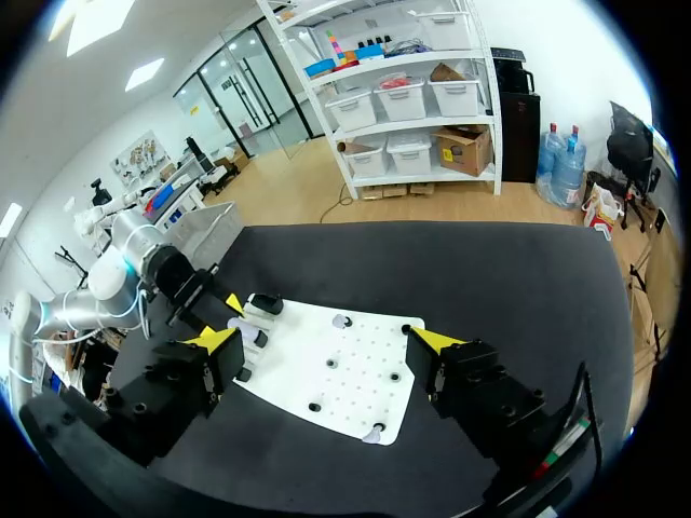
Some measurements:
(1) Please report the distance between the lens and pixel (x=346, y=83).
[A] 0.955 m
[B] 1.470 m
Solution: [B]
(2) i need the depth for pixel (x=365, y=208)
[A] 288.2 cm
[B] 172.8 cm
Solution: [B]
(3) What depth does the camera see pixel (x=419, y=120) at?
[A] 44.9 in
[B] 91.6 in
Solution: [A]
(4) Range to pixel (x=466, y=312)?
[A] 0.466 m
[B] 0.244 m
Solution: [B]
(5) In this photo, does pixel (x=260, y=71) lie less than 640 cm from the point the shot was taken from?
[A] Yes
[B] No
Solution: [A]
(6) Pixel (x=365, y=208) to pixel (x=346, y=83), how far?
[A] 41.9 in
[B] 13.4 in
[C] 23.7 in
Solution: [A]
